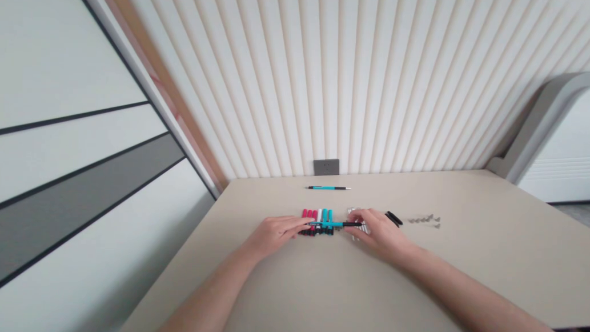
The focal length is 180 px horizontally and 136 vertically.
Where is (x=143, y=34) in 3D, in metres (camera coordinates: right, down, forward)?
(-0.298, -0.348, 0.373)

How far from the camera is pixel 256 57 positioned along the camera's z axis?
0.386 meters

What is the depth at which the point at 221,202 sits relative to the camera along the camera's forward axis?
56.5 cm

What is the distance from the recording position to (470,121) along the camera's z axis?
0.454 metres

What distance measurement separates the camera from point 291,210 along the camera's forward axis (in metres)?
0.522

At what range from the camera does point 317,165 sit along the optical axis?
0.619 m

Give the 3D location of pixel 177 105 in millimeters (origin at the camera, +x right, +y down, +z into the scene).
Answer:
(-295, -208, 493)

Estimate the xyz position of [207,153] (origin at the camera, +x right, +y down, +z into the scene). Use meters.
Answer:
(-0.269, -0.058, 0.620)

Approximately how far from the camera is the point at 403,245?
1.031 ft

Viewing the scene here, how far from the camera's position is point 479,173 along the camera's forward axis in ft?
1.895

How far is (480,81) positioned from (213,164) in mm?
846

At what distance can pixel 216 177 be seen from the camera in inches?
27.72

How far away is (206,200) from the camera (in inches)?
27.07
